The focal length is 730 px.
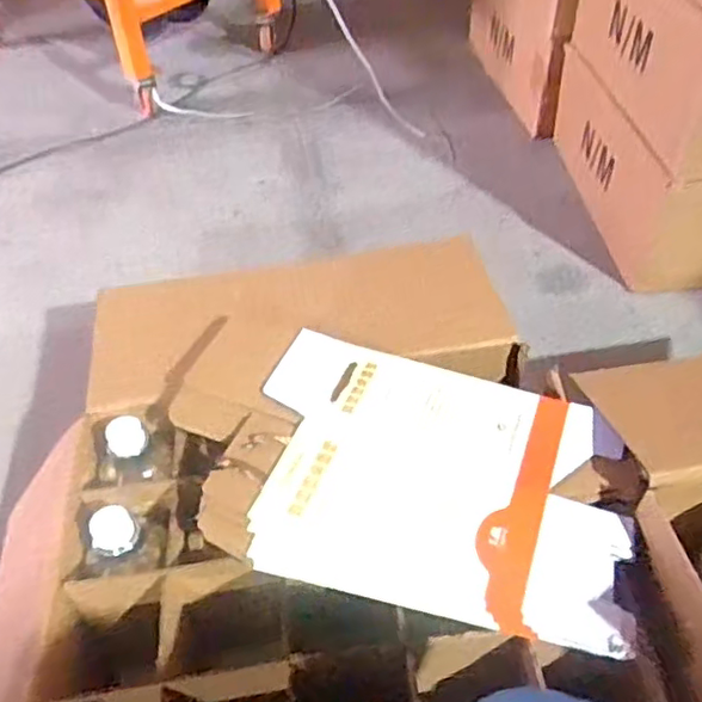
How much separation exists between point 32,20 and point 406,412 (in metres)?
2.069

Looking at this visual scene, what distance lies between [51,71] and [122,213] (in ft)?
2.717

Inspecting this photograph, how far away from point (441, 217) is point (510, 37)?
59.3 cm

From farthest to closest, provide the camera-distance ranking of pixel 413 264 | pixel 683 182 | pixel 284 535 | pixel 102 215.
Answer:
pixel 102 215
pixel 683 182
pixel 413 264
pixel 284 535

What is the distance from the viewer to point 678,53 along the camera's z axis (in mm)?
1220

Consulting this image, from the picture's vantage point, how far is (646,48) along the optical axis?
1.332 m

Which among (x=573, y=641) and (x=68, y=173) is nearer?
(x=573, y=641)

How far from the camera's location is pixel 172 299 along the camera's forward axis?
1.069 m

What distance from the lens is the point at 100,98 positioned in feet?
6.710

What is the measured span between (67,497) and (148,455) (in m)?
0.112

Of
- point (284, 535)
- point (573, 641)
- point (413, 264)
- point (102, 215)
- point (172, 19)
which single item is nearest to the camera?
point (573, 641)

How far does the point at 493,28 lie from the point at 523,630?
168.6 centimetres

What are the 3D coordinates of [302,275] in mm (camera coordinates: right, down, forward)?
(-70, -110, 1060)

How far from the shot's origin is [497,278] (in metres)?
1.563

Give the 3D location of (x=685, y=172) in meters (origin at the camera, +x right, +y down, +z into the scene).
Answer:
(0.588, -0.313, 1.281)

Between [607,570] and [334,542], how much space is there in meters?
0.282

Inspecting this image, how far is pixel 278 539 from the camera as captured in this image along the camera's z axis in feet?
2.537

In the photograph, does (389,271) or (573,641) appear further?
(389,271)

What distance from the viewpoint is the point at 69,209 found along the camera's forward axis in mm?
1692

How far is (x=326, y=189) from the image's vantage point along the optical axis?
5.679 ft

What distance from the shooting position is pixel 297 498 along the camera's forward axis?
0.806 m

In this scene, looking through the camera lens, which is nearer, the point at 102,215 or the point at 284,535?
the point at 284,535

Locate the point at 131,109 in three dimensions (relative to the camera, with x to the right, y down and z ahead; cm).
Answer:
(-60.0, -66.2, 199.8)
